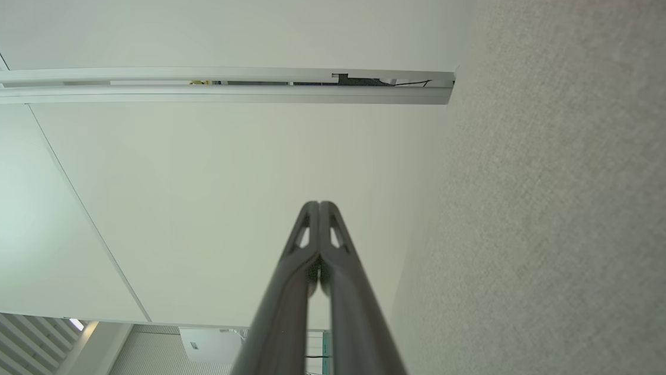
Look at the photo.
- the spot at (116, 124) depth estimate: 70.6 cm
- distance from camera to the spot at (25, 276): 109.2 cm
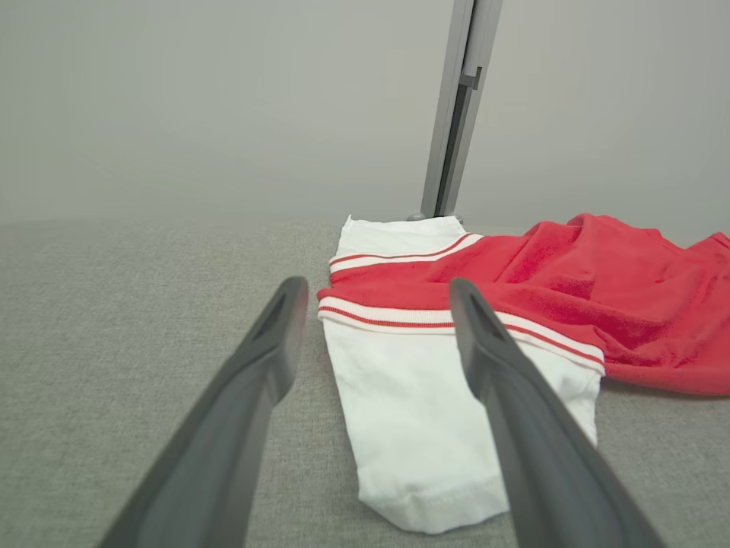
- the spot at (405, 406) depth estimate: 18.5 cm
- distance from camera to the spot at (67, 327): 24.6 cm
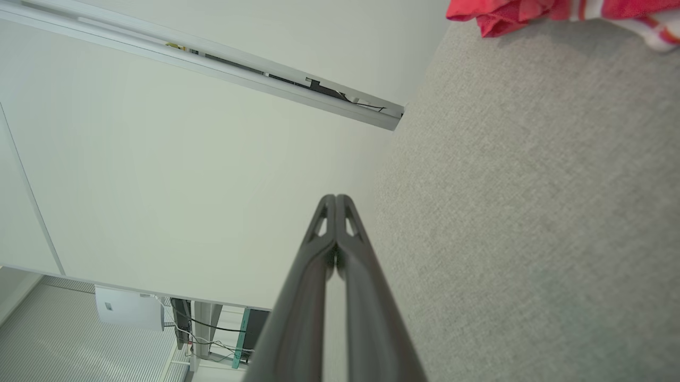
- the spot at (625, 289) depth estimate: 9.7 cm
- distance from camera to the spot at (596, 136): 11.9 cm
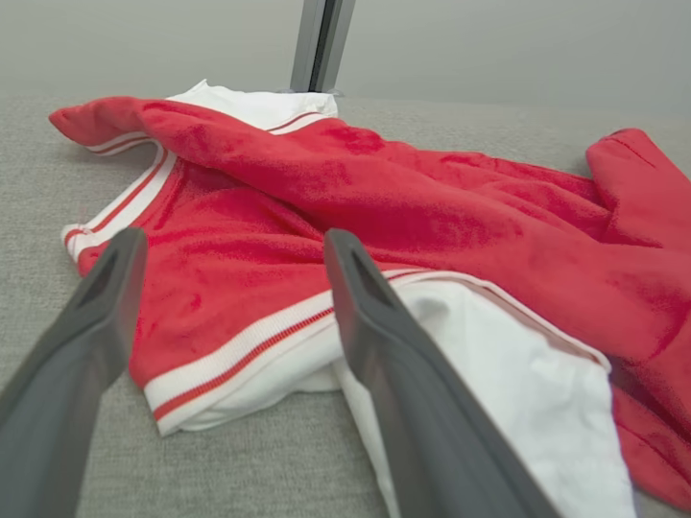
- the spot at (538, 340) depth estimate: 16.8 cm
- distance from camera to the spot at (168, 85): 59.6 cm
